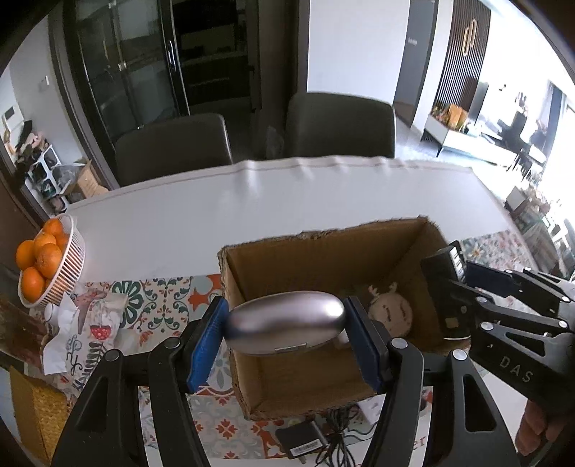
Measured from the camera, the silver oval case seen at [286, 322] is 10 cm away.
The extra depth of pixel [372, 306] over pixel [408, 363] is 20 cm.
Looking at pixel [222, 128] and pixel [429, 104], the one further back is pixel [429, 104].
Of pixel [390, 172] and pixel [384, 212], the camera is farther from pixel [390, 172].
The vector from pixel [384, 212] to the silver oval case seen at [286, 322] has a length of 41 cm.
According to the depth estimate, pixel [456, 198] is 47 cm from the camera.
